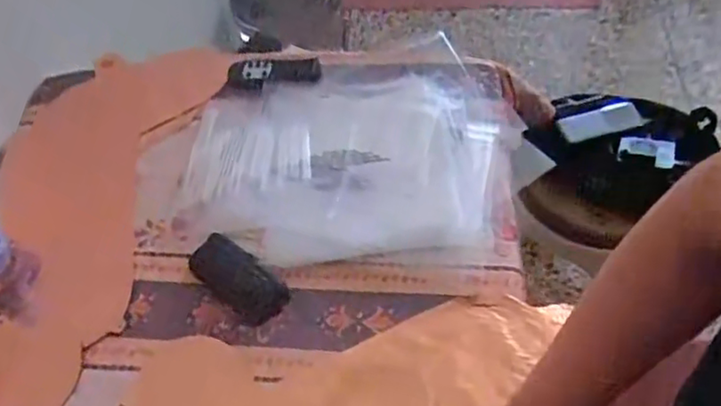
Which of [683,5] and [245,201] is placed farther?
[683,5]

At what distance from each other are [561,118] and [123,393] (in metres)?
0.710

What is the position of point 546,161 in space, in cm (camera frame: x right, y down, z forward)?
(19.6, -4.4, 67.4)

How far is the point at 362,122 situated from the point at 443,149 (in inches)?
3.75

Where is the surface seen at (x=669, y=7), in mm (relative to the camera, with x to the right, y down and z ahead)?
(799, -505, 1645)

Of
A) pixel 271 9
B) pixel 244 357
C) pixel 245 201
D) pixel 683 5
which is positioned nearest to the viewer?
pixel 244 357

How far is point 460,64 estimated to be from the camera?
0.756m

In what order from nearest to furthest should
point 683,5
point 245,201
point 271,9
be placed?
1. point 245,201
2. point 271,9
3. point 683,5

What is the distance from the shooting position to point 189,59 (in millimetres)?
788

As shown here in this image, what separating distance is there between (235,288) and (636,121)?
2.218 feet

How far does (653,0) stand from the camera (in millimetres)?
1640

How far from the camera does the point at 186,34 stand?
1.632 metres

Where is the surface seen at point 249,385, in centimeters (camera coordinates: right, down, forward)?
(-9.8, 16.1, 56.5)

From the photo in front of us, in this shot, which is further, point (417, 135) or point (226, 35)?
point (226, 35)

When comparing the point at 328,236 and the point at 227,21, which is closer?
the point at 328,236

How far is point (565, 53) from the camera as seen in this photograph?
5.442 ft

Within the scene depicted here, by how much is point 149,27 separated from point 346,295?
1.313 m

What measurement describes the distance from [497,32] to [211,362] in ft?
4.409

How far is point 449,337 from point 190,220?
0.292 meters

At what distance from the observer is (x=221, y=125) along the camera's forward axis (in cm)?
72.8

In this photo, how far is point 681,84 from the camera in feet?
5.165

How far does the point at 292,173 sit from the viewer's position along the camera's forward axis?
69.0cm

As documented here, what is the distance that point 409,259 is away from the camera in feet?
2.028
